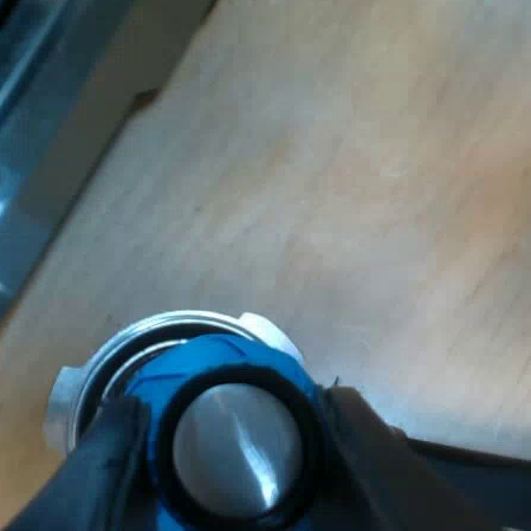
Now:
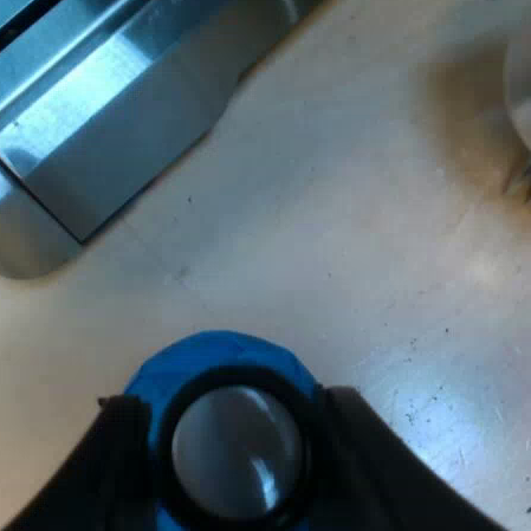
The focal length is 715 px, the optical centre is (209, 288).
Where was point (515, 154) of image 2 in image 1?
hidden
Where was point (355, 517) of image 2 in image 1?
on the gripper
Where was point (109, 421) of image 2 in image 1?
on the gripper
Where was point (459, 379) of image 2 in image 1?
out of view
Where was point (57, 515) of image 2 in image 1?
on the gripper
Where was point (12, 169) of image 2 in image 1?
out of view
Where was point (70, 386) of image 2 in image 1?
out of view
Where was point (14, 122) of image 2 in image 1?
out of view
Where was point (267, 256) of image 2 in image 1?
out of view
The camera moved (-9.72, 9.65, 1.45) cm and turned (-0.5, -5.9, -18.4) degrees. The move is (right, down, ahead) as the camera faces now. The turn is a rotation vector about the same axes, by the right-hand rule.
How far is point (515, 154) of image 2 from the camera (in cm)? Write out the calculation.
In image 1: hidden, so can't triangulate
Depth: about 21.9 cm
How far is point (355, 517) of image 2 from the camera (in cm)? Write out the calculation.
In image 1: it moves with the camera, so can't triangulate
Depth: about 8.0 cm
